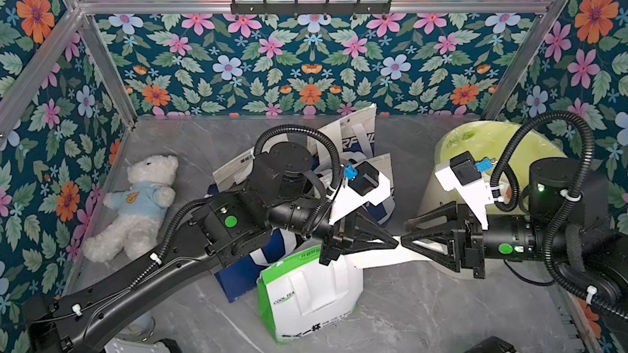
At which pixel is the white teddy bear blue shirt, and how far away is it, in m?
(131, 227), 0.915 m
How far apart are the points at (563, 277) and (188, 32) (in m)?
0.965
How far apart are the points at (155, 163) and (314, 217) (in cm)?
61.9
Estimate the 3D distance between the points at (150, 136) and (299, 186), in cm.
84.3
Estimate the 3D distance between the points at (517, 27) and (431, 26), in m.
0.232
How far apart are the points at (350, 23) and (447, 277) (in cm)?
69.0
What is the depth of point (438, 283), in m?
0.886
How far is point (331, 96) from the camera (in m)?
1.209
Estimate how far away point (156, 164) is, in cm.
98.4
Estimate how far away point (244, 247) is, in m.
0.466
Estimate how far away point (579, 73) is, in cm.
88.8
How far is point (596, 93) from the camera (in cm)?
84.1
